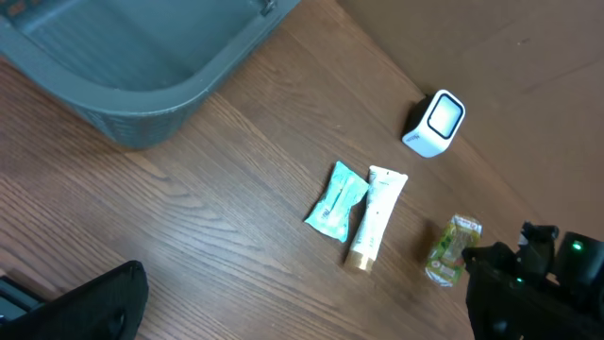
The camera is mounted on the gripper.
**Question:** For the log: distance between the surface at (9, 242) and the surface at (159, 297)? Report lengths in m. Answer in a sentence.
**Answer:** The direct distance between the surface at (9, 242) and the surface at (159, 297) works out to 0.187m.

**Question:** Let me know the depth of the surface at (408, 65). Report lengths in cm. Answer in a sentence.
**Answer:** The depth of the surface at (408, 65) is 71.9cm.

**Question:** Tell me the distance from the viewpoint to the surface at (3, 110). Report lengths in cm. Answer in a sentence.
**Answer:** From the lens, the surface at (3, 110) is about 38.5cm away.

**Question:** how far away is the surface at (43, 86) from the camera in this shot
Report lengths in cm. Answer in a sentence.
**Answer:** From the viewpoint of this photo, the surface at (43, 86) is 24.3cm away.

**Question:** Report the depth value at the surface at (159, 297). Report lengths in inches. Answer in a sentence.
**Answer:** The surface at (159, 297) lies at roughly 16.5in from the camera.

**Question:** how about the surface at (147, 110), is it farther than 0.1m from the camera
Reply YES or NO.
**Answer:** YES

